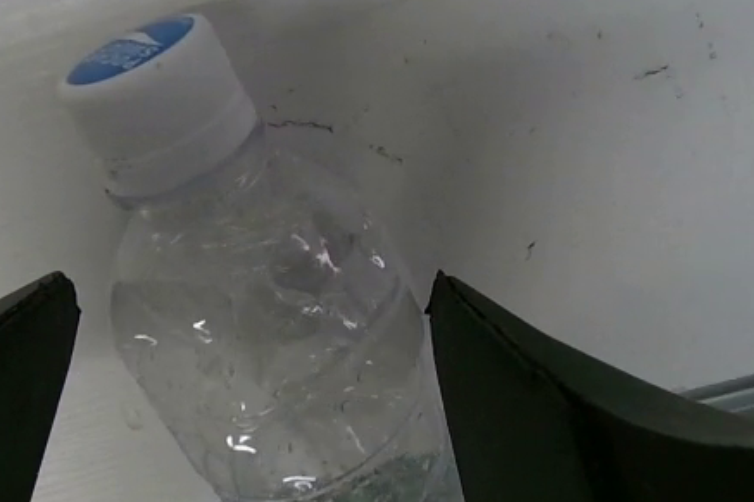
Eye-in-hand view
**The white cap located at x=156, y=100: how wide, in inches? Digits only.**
1.3

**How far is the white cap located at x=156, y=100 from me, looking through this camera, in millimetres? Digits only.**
135

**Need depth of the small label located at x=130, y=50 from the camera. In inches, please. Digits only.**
5.4

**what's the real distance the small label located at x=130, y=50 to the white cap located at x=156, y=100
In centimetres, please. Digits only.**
1.2

